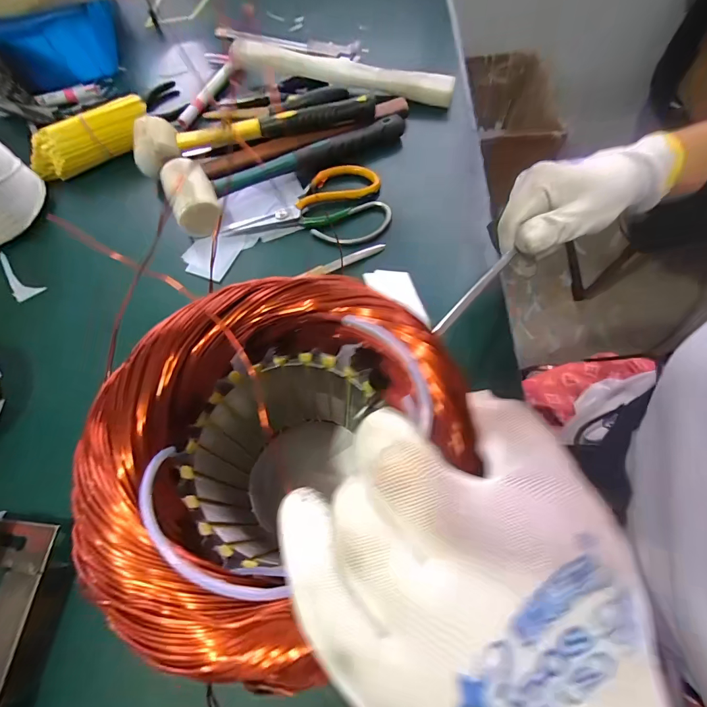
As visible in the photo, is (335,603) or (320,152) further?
(320,152)

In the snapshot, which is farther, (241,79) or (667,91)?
(667,91)

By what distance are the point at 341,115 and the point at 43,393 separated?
17.38 inches

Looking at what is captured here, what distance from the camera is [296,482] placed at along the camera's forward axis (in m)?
0.277

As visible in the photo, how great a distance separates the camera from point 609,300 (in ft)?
4.181

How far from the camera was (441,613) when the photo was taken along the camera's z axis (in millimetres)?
92

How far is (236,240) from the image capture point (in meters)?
0.405

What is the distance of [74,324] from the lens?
0.381 m

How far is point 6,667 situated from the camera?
23.6 cm

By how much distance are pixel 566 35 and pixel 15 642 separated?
1730mm

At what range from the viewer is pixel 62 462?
12.74 inches

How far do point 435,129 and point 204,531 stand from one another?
53.8cm

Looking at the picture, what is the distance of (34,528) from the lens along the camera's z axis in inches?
10.68

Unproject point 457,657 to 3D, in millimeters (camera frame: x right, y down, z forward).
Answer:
(25, 73, 89)

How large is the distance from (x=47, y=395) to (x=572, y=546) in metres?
0.433

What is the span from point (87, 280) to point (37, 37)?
0.372 m

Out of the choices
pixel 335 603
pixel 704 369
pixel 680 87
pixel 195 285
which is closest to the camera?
pixel 335 603

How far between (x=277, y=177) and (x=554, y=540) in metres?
0.439

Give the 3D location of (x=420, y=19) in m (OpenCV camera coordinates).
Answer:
(0.126, -0.630, 0.694)

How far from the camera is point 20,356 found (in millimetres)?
366

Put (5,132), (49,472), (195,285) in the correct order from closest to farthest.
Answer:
(49,472) → (195,285) → (5,132)

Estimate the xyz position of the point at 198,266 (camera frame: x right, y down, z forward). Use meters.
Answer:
(-0.165, -0.093, 0.392)

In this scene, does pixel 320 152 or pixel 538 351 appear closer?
pixel 320 152
